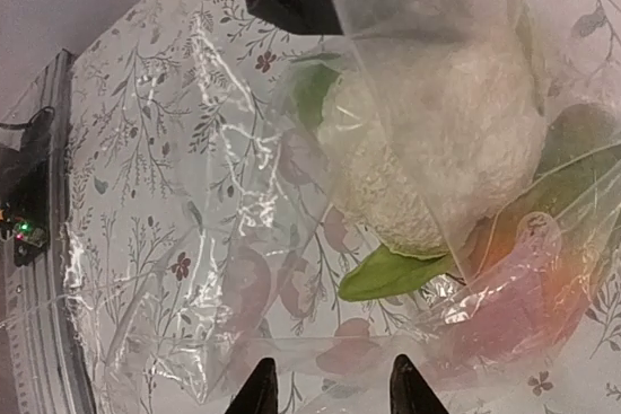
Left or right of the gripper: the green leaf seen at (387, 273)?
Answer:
right
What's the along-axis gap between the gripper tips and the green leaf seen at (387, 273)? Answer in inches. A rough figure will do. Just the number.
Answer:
4
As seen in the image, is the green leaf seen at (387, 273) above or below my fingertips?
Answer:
above
